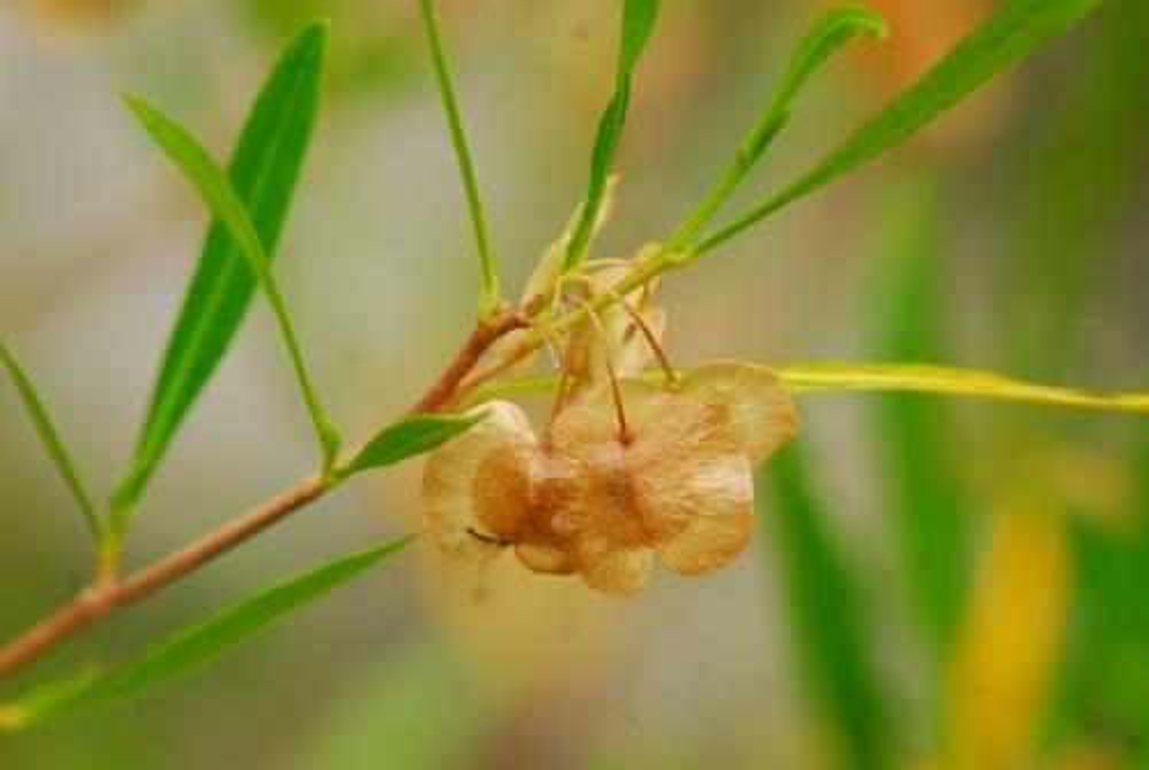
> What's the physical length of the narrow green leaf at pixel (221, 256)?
Best guess, 4.6 cm.
